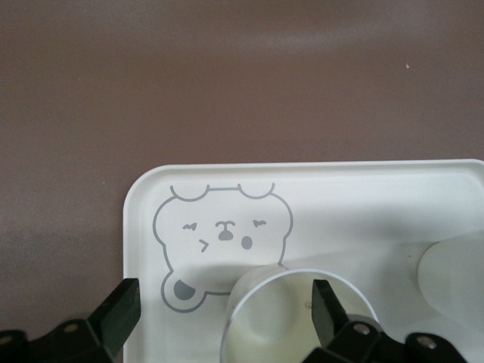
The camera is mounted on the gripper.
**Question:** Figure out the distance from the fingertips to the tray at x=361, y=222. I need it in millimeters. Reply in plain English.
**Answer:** The Euclidean distance from the gripper fingertips to the tray at x=361, y=222 is 128 millimeters.

